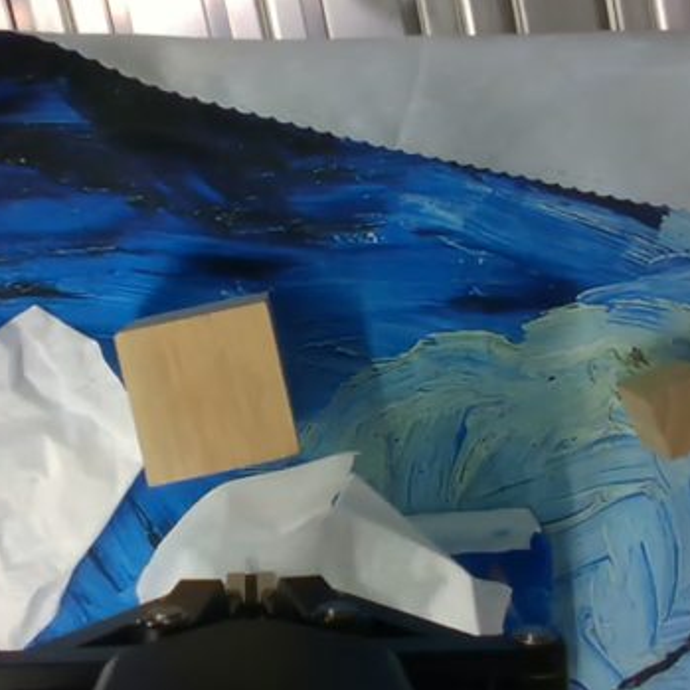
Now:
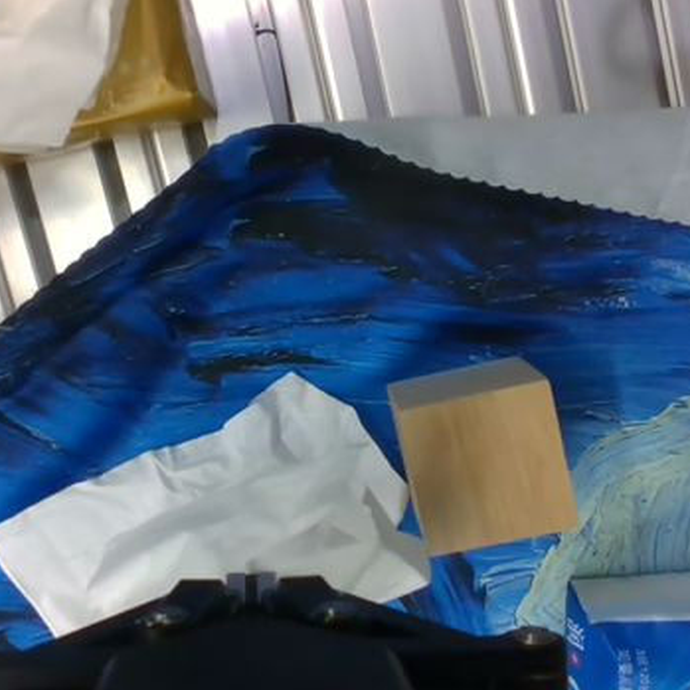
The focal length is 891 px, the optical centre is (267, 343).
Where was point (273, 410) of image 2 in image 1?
[15, 344]
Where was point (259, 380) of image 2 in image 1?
[1, 314]
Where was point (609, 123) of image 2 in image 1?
[343, 47]
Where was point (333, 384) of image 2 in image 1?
[80, 319]
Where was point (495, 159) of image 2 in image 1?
[226, 80]
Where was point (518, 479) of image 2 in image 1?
[239, 406]
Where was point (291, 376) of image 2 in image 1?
[35, 310]
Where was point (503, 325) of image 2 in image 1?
[252, 258]
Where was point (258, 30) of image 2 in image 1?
out of view
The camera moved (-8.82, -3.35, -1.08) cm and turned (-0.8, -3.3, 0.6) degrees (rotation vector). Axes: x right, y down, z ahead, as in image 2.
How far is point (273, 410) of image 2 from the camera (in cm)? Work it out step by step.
In image 1: (15, 344)
Lens distortion: small
Corrected for the turn = (15, 344) rotated by (0.8, 3.3, -0.6) degrees = (70, 334)
Parallax in x = 70 − 273 = -203 px
Pixels from centre = 70 − 267 = -197 px
Depth = (focal length × move right − pixels from centre × move ahead) / parallax = (891 × (-8.82) − (-197) × (-1.08)) / (-203) = (-7858.62 − 212.76) / (-203) = -8071.38 / (-203) = 39.8 cm
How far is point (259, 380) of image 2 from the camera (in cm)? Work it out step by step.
In image 1: (1, 314)
Lens distortion: small
Corrected for the turn = (1, 314) rotated by (0.8, 3.3, -0.6) degrees = (56, 305)
Parallax in x = 56 − 259 = -203 px
Pixels from centre = 56 − 267 = -211 px
Depth = (focal length × move right − pixels from centre × move ahead) / parallax = (891 × (-8.82) − (-211) × (-1.08)) / (-203) = (-7858.62 − 227.88) / (-203) = -8086.5 / (-203) = 39.8 cm
